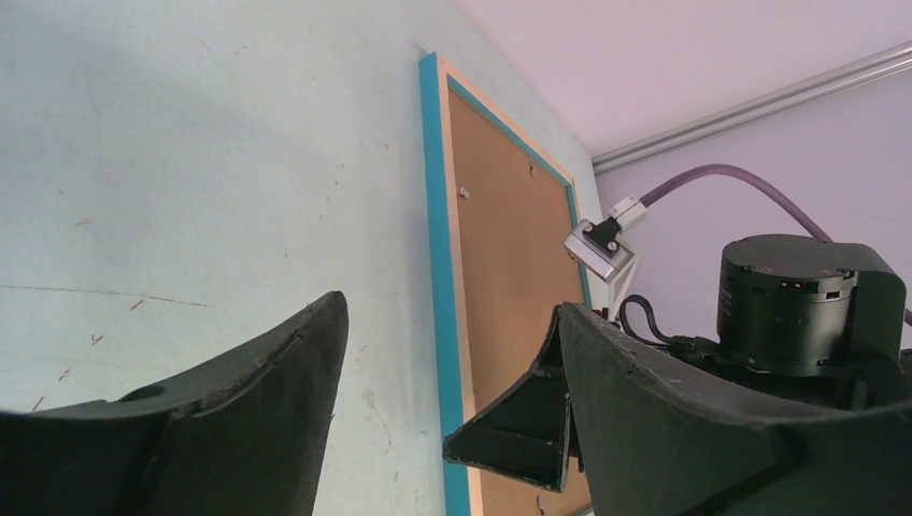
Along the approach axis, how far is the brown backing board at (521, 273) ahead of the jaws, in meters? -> about 0.218 m
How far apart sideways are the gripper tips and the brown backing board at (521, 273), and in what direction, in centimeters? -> right by 6.9 cm
